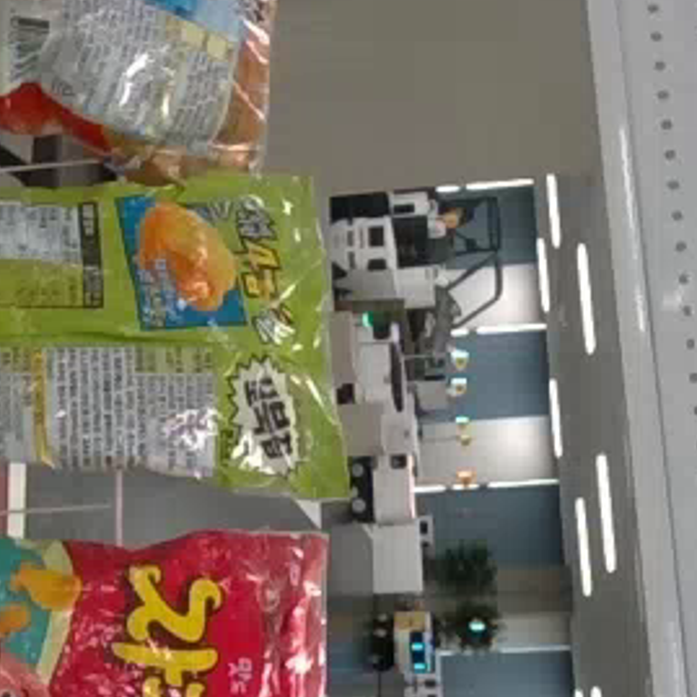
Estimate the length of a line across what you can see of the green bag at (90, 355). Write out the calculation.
Physical span ≈ 12.8 cm
Opposite edges: (90, 466), (92, 186)
Span in pixels = √((92 − 90)² + (466 − 186)²) = 280 px
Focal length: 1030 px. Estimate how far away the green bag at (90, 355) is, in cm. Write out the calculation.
Depth = focal length × physical span / span in pixels = 1030 × 12.8 / 280 = 47.1 cm
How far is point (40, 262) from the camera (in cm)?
43.8
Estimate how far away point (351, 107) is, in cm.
222.0
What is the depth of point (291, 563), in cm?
46.7
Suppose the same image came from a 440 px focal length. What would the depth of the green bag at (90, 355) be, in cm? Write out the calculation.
Depth = focal length × physical span / span in pixels = 440 × 12.8 / 280 = 20.1 cm
